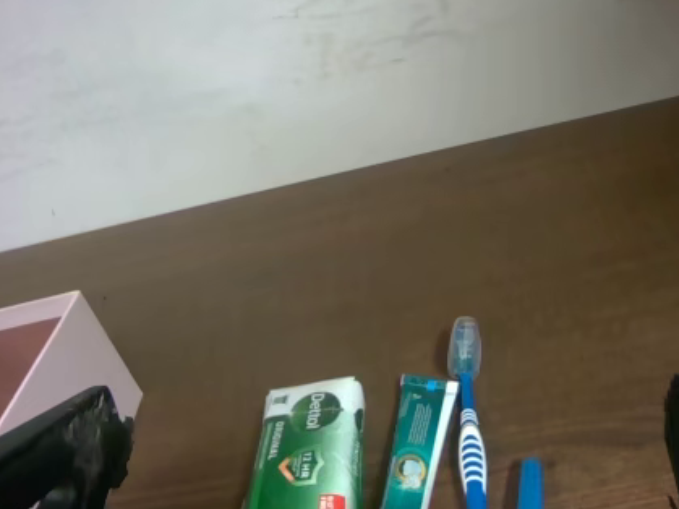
Seen from the camera, does reaching the green toothpaste tube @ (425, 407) from its left put the hand between the green Dettol pack and the green toothpaste tube?
Yes.
If this image were mirrored top-to-bottom, would the green toothpaste tube then be to the right or left of the green Dettol pack?
Right.
